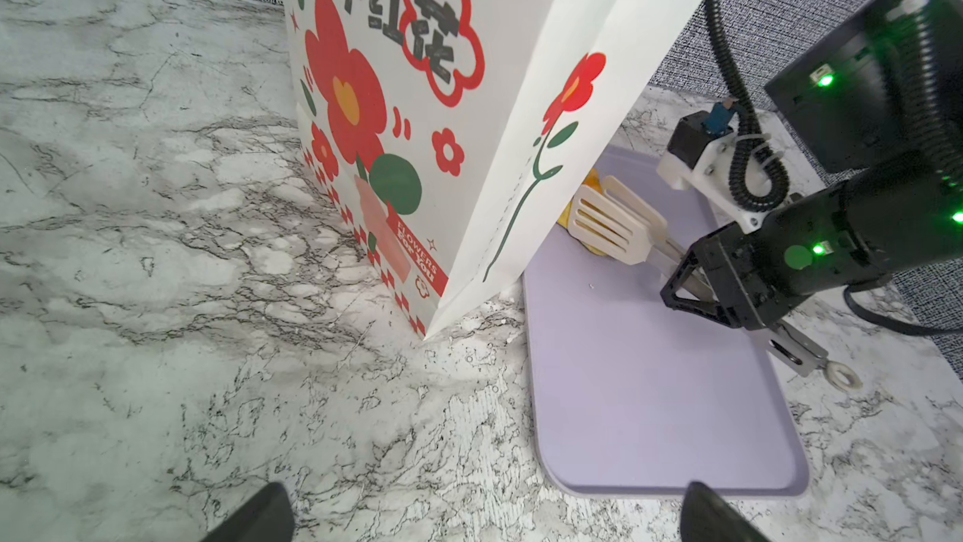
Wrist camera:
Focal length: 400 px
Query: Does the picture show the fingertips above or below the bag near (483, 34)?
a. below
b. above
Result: a
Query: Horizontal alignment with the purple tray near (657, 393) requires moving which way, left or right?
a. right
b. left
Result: a
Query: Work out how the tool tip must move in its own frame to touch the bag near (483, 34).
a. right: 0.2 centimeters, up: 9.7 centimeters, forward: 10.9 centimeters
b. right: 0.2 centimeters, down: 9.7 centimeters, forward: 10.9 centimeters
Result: a
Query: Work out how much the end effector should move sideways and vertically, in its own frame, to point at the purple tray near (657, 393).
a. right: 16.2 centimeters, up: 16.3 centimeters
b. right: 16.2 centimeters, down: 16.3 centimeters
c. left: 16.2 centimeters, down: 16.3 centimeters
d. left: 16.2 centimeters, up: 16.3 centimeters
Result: b
